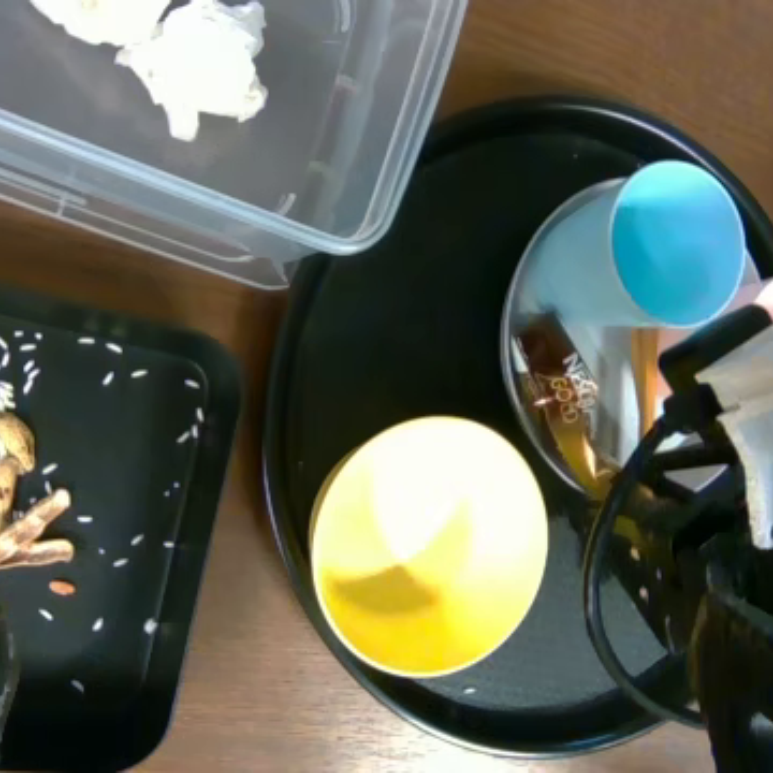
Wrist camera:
From the fingertips, the distance to the round black tray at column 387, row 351 comes to 10.8 inches.
In this image, the yellow bowl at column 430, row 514 sits on the gripper's right.
The yellow bowl sits 14.5 inches from the camera.
